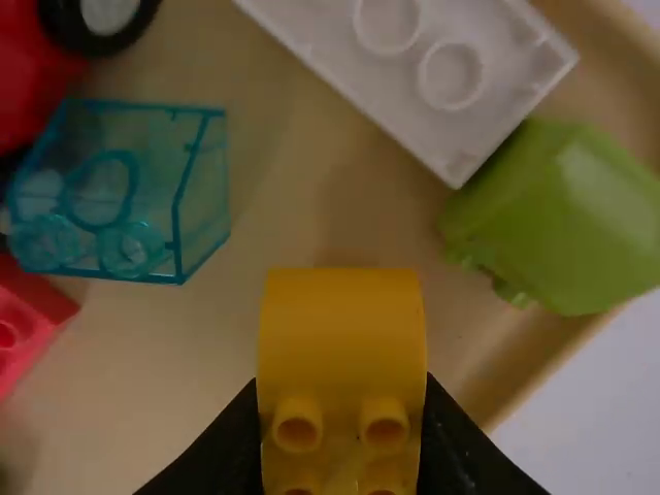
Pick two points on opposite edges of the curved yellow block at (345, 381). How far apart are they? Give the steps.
True size ≈ 3.2 cm
Edges: (256, 381), (426, 381)
Apparent size = 426 - 256 = 170 px
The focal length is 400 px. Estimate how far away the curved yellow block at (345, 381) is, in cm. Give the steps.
Depth = focal length × true size / apparent size = 400 × 3.2 / 170 = 7.5 cm
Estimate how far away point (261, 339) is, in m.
0.077
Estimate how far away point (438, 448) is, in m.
0.068
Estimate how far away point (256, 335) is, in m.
0.116
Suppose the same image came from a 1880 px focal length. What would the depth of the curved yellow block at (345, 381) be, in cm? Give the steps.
Depth = focal length × true size / apparent size = 1880 × 3.2 / 170 = 35.4 cm
